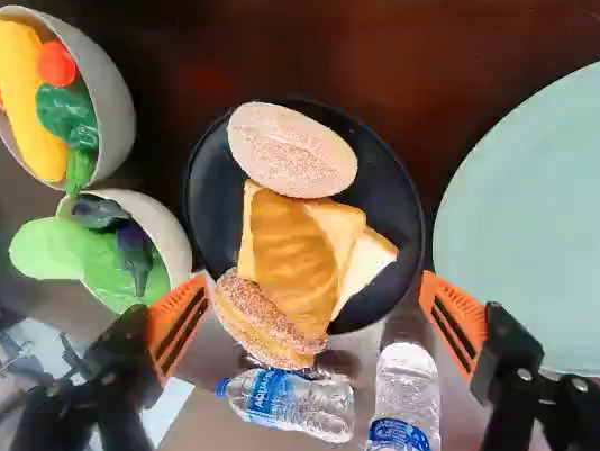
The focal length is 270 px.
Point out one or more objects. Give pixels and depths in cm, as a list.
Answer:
- seeded bun (266, 323): 26.8 cm
- croissant (291, 264): 20.5 cm
- black plate (396, 187): 22.4 cm

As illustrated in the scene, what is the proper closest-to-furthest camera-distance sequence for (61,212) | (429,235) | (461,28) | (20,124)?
(461,28) → (429,235) → (20,124) → (61,212)

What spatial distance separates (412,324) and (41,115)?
0.406 metres

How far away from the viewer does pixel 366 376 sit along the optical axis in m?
0.334

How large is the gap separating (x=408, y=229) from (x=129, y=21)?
0.327 m

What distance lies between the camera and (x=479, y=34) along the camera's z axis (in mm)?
173

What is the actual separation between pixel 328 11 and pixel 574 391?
26.2 centimetres

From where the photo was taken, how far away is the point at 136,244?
10.42 inches

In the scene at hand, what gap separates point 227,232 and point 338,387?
242mm

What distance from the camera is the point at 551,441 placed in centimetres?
9.5

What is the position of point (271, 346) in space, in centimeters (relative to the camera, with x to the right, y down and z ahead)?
(-2.8, 12.1, 27.0)

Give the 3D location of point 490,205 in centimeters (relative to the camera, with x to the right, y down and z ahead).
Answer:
(14.9, -1.6, 20.2)

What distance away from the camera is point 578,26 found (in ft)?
0.498

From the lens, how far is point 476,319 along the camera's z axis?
126mm

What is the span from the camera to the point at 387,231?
24.4cm

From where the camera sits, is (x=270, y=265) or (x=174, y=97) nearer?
(x=270, y=265)

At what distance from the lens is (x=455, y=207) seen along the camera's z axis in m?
0.207
